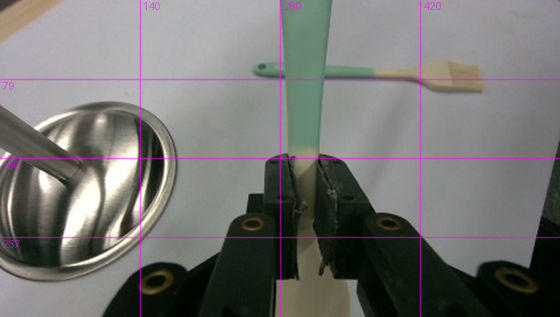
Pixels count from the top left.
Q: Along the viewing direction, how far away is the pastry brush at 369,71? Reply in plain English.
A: Roughly 264 millimeters from the viewpoint.
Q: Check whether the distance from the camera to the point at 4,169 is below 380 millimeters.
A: yes
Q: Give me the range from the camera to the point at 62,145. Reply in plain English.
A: Approximately 232 millimeters.
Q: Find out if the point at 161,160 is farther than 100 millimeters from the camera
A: yes
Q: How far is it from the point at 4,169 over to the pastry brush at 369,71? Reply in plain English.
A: About 319 millimeters.
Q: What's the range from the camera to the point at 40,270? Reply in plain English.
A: It's 191 millimeters away.
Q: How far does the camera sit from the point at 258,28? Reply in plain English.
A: Somewhere near 304 millimeters.
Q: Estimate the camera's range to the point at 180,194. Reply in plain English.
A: 219 millimeters, roughly.
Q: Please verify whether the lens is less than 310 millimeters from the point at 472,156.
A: yes
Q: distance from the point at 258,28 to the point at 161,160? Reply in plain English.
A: 174 millimeters
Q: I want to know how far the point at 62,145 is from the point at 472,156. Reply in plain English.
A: I get 329 millimeters.
